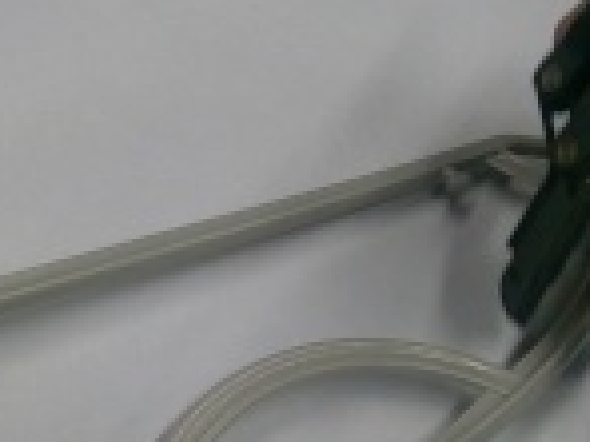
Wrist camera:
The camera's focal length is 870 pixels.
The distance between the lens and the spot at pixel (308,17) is 16.2 inches.
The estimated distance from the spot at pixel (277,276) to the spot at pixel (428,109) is 5.2 inches.
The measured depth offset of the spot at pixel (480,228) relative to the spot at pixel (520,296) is 2.3 inches.
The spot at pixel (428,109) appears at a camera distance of 14.5 inches.
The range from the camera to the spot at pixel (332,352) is 9.8 inches.
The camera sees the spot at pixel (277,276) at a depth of 10.7 inches.
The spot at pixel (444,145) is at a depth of 13.8 inches.
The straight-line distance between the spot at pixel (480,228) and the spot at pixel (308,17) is 6.0 inches.
